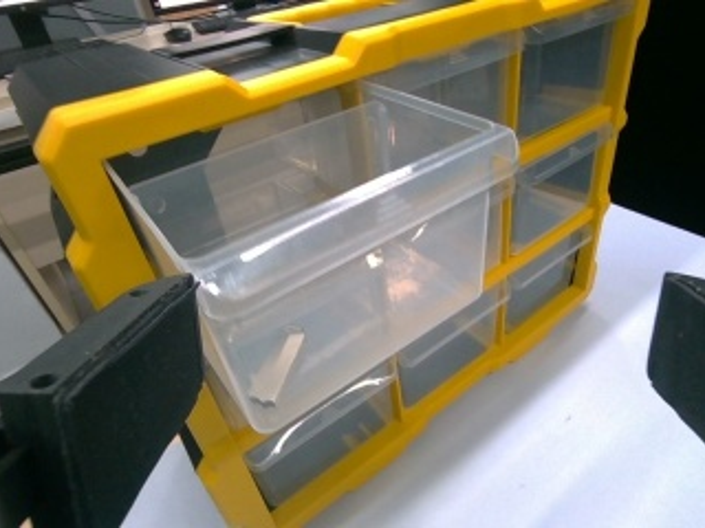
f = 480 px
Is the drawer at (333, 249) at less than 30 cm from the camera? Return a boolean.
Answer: true
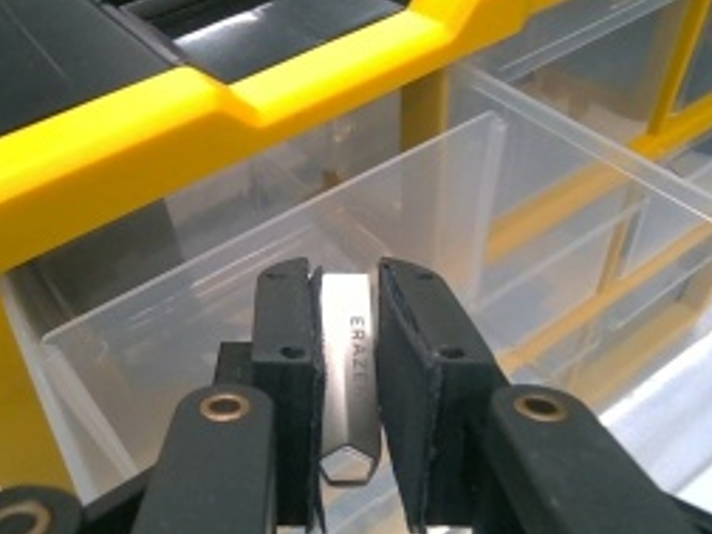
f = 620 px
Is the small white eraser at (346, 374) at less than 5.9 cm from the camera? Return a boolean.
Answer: false
